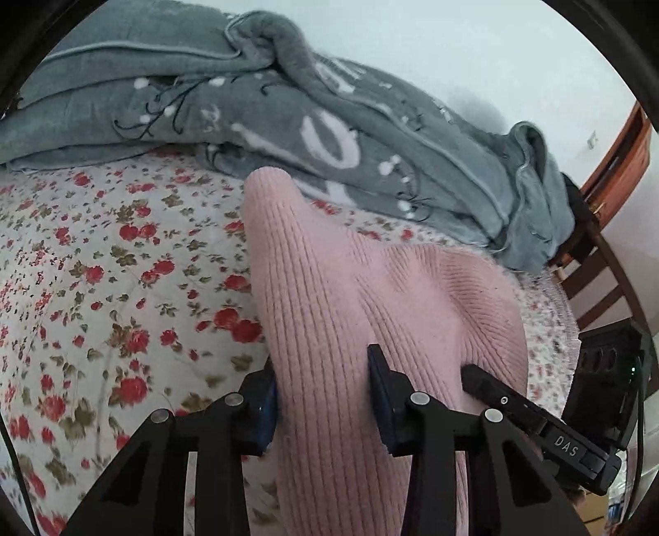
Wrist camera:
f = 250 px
From the viewpoint of this photo, the spot at pixel (470,320) is 0.170m away.
The distance between the camera and the spot at pixel (469,339) comes out to 0.157m.
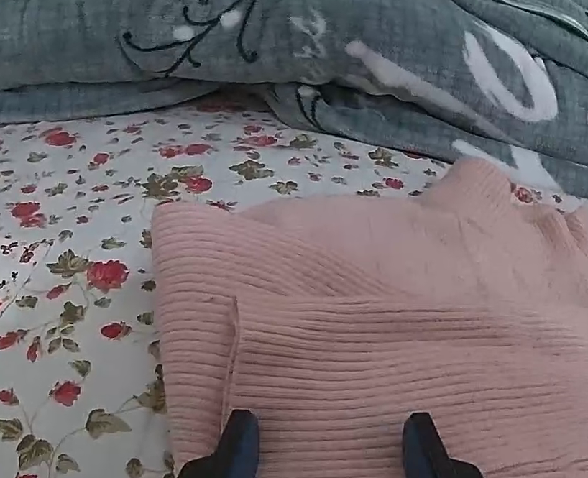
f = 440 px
From the viewpoint of this photo, the spot at pixel (227,261) is 0.150m away.
The distance between the camera and the spot at pixel (400,171) comes out to 0.308m.
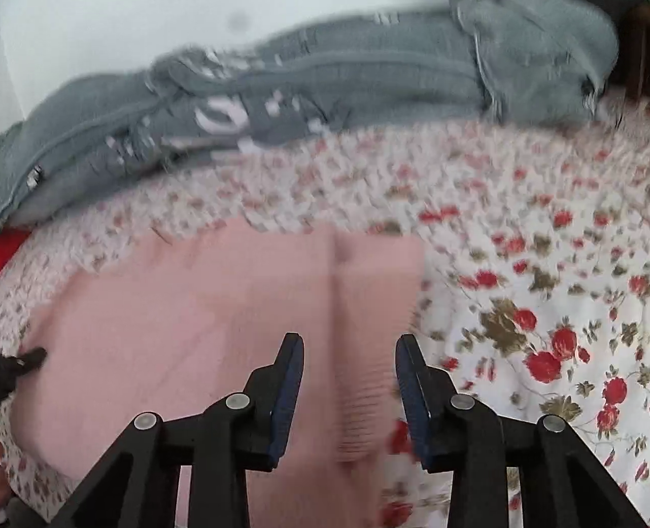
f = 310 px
From the viewpoint of this photo, the spot at pixel (155,185) is 0.555m away.
The distance between the camera and the spot at pixel (460,349) comes out to 0.173m.
